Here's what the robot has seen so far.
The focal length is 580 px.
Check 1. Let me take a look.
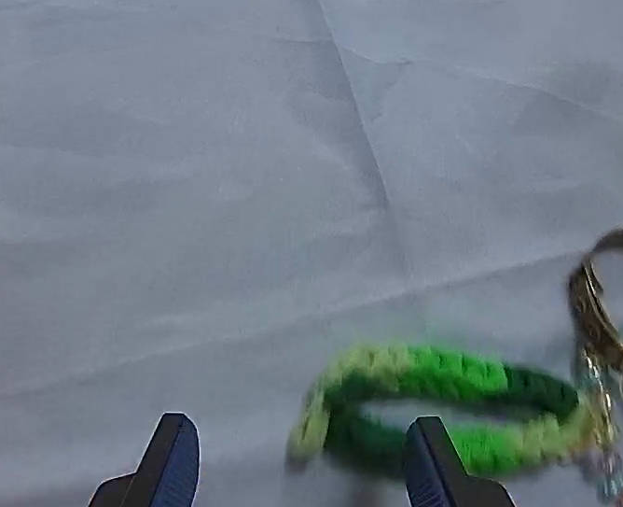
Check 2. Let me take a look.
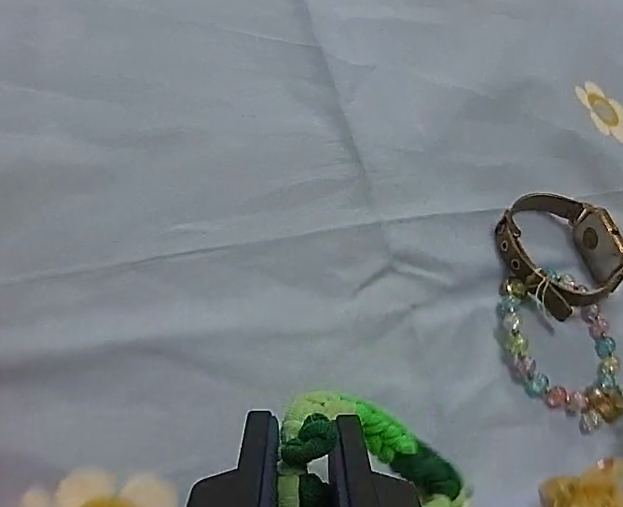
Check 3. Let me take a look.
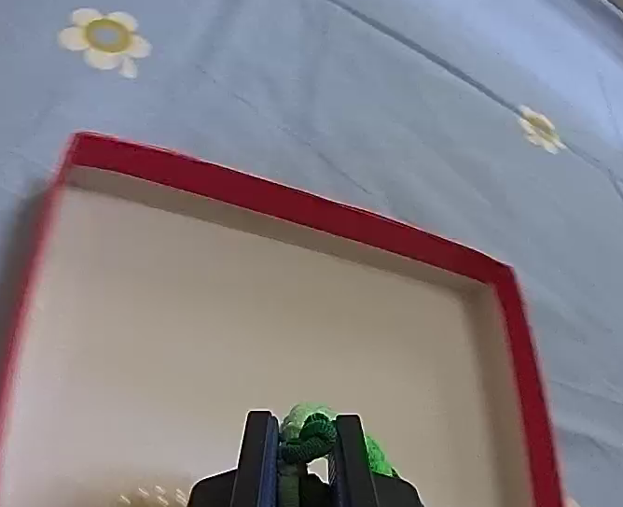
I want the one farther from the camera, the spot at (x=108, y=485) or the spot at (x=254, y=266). the spot at (x=254, y=266)
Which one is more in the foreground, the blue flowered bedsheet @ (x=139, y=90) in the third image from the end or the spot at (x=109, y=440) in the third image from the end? the spot at (x=109, y=440) in the third image from the end
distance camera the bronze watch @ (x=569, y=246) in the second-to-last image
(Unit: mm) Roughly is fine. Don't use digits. two hundred fifty millimetres
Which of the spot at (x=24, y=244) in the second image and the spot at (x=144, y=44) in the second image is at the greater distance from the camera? the spot at (x=144, y=44) in the second image
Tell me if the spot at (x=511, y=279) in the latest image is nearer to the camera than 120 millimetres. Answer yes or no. no
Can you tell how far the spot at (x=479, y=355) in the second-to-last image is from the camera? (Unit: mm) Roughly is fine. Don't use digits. two hundred eight millimetres
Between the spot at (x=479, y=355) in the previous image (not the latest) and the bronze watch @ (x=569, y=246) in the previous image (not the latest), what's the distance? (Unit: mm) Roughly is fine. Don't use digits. eighty-two millimetres
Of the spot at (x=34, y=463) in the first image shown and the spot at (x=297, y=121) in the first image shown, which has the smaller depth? the spot at (x=34, y=463) in the first image shown
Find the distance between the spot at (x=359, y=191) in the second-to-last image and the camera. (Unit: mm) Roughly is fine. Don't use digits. two hundred twenty-six millimetres
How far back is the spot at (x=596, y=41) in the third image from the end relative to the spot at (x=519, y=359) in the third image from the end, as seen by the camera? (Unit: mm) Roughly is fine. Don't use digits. sixty-nine millimetres
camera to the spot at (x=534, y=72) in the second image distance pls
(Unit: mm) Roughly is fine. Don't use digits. three hundred seven millimetres
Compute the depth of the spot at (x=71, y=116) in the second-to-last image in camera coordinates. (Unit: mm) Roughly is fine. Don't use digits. two hundred six millimetres
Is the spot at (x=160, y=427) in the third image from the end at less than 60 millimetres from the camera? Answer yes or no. no
